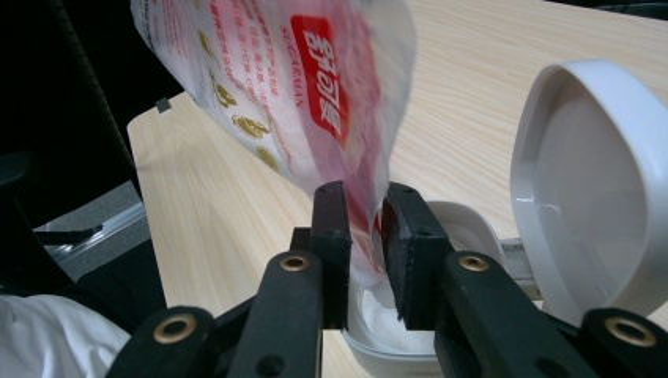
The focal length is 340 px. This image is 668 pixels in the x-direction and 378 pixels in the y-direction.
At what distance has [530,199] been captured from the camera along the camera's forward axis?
0.148 metres

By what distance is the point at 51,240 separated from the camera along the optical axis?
4.241 ft

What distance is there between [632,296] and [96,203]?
177.2 centimetres

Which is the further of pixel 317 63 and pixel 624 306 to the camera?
pixel 317 63

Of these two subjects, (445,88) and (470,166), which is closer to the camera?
(470,166)

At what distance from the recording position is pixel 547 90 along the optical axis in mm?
118

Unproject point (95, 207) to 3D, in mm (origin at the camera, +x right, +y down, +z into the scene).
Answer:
(-1023, 79, 1460)

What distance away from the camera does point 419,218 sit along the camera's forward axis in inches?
3.32

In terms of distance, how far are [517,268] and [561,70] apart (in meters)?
0.078

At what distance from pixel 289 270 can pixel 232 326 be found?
0.049 ft

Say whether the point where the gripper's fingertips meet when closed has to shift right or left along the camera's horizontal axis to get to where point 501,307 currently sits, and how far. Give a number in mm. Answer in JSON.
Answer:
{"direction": "right", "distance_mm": 20}

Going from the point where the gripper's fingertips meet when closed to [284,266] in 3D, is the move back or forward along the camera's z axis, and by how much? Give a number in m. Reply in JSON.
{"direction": "back", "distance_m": 0.042}

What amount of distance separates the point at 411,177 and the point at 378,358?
213 mm

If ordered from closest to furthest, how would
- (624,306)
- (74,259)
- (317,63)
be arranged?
(624,306) < (317,63) < (74,259)

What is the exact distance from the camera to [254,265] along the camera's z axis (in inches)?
11.90

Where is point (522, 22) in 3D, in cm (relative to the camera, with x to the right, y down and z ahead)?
(25.4, -22.3, 45.7)

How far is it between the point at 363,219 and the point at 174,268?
0.917ft

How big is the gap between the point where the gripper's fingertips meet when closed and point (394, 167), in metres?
0.235

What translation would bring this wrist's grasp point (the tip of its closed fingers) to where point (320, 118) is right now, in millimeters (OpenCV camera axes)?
(-13, -30, 4)

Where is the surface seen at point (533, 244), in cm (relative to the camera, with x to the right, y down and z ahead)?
(8.2, 2.3, 14.0)

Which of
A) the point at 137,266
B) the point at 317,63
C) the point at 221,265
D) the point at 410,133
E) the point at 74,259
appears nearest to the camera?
the point at 317,63

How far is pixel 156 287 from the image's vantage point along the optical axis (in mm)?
414

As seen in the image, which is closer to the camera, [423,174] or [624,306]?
[624,306]

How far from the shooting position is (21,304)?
0.360 metres

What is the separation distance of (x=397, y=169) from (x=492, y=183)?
3.40 inches

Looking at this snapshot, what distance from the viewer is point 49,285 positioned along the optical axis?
50.4 cm

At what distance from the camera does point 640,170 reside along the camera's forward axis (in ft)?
0.240
